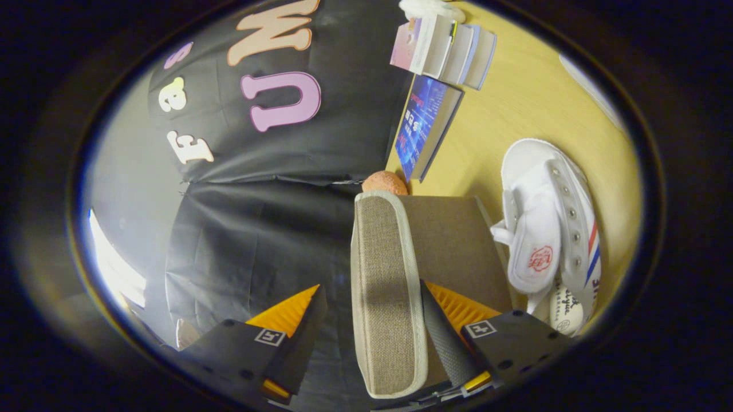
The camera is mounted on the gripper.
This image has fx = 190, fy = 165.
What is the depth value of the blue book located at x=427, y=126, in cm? 30.9
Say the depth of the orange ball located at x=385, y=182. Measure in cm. 48.9
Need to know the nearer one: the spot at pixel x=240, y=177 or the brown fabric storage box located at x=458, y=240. brown fabric storage box located at x=458, y=240
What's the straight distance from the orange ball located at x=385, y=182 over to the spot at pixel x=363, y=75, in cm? 44.6
